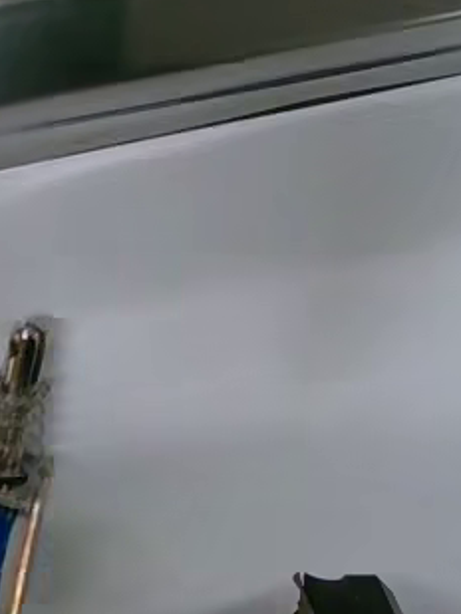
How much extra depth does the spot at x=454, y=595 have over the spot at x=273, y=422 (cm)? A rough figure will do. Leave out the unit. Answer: 2
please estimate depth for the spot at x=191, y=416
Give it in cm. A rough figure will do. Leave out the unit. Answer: 13
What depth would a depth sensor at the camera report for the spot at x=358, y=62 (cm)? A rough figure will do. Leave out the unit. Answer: 10
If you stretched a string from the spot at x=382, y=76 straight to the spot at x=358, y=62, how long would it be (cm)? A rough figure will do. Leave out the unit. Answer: 2
